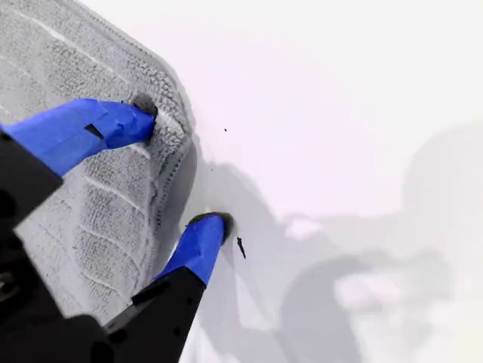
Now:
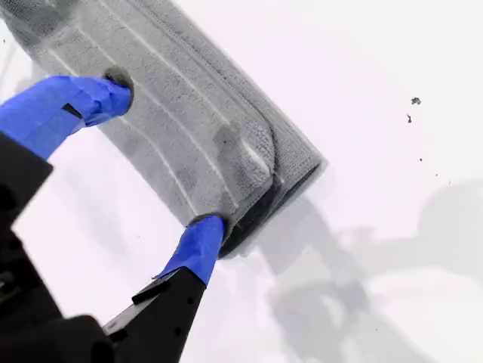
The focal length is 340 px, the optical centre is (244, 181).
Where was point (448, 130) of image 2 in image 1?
out of view
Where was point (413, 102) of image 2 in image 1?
out of view
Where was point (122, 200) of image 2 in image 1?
out of view
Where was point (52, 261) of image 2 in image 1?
out of view
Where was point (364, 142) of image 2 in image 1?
out of view
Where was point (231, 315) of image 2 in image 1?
out of view
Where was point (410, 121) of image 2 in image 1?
out of view
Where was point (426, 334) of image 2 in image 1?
out of view
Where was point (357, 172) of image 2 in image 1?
out of view
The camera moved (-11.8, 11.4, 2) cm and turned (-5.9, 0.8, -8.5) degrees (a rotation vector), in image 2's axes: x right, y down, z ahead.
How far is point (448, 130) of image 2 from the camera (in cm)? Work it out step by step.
In image 1: out of view, so can't triangulate
Depth ~ 15.5 cm
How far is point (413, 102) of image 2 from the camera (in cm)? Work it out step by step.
In image 1: out of view, so can't triangulate
Depth ~ 15.7 cm
